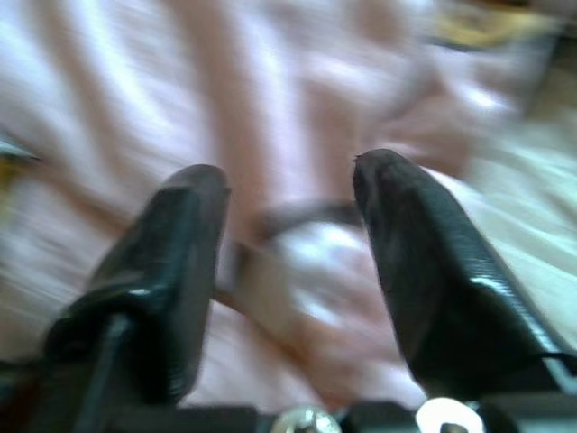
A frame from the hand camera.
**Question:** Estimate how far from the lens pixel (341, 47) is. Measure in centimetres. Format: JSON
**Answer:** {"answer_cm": 13.0}

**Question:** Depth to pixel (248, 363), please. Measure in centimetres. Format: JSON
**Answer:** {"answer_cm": 12.8}

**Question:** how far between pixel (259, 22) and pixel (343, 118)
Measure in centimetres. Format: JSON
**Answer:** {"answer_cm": 4.4}

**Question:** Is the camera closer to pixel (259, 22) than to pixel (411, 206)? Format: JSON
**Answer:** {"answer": false}

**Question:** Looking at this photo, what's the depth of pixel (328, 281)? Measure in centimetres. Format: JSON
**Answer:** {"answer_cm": 12.6}

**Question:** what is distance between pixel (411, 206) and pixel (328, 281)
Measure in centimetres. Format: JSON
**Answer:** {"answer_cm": 6.5}

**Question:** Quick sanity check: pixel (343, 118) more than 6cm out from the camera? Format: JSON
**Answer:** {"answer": true}

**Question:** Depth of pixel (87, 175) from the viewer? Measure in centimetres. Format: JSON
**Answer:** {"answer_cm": 11.3}

